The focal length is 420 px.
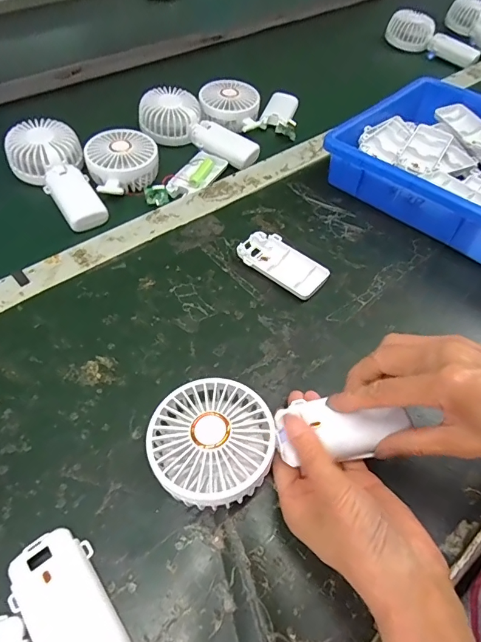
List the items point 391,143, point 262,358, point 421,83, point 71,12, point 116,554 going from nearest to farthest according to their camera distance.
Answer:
1. point 116,554
2. point 262,358
3. point 391,143
4. point 421,83
5. point 71,12

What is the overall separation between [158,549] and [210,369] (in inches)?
5.61

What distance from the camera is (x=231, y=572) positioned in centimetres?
27.3

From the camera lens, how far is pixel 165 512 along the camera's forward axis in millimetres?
294

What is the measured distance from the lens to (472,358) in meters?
0.243

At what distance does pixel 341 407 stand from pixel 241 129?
479 millimetres

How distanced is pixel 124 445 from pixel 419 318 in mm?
298

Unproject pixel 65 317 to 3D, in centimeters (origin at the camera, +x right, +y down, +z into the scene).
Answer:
(-16.5, -0.4, 39.5)

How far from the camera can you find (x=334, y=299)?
0.418 metres

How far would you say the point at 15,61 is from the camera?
3.728 feet

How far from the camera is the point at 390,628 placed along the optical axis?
0.211m

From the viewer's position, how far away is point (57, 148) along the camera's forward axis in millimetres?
523

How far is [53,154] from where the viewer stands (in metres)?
0.518

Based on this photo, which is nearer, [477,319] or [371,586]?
[371,586]

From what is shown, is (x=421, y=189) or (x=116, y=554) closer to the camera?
(x=116, y=554)

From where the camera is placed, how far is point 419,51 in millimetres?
861

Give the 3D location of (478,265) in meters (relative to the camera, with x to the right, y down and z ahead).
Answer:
(0.260, -0.061, 0.456)

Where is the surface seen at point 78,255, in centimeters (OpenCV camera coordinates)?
(-17.2, -7.0, 44.4)

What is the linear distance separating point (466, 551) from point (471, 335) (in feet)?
0.649

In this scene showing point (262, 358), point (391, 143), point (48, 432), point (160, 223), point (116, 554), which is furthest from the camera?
point (391, 143)

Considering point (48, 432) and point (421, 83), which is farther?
point (421, 83)

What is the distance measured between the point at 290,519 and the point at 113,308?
249 mm

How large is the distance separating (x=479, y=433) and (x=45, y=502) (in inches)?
11.37
